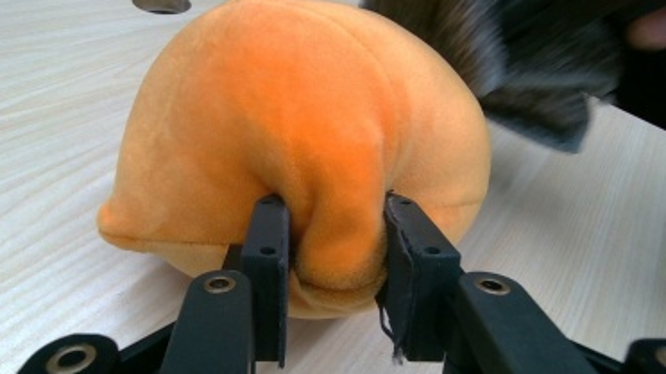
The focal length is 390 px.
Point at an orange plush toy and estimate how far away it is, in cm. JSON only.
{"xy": [314, 153], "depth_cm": 8.9}
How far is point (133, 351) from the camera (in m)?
0.07
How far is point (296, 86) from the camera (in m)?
0.09
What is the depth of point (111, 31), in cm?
29.4
